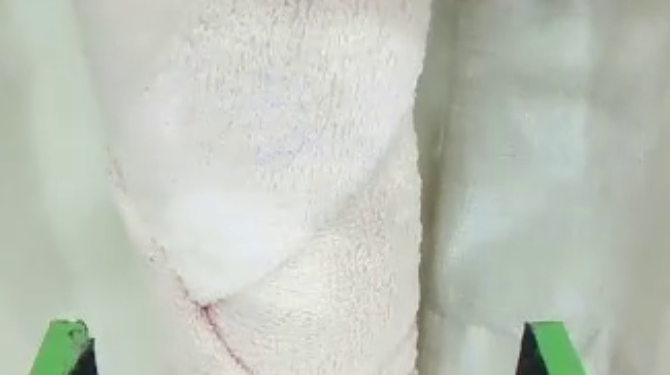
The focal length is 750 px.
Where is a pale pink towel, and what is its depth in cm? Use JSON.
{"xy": [250, 3], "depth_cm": 13.4}
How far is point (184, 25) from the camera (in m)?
0.135
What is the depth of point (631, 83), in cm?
19.2
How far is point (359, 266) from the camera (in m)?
0.168
